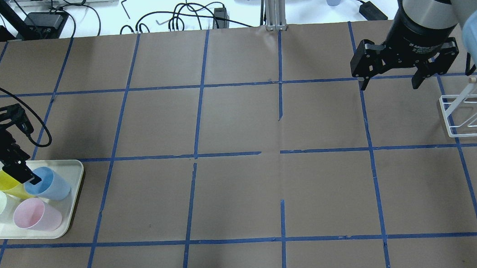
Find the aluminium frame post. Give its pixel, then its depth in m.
(275, 16), 1.010 m
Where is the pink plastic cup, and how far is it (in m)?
(33, 213), 0.803 m
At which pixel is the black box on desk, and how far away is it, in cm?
(38, 25), 122.1 cm
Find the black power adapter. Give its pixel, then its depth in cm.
(367, 9), 117.0 cm
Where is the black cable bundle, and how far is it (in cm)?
(179, 13), 119.2 cm
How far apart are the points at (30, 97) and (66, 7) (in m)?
0.502
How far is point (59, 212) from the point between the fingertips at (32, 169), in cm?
12.7
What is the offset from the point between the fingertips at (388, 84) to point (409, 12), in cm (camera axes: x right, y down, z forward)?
-3.4, -5.1, -16.8
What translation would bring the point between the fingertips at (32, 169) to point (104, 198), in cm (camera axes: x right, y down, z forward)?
15.1, 8.1, 5.7
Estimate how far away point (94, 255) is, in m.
0.797
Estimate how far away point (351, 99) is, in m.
0.943
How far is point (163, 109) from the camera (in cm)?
96.2
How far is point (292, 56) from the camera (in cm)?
102.5
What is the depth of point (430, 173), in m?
0.835
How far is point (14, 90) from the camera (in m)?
1.039
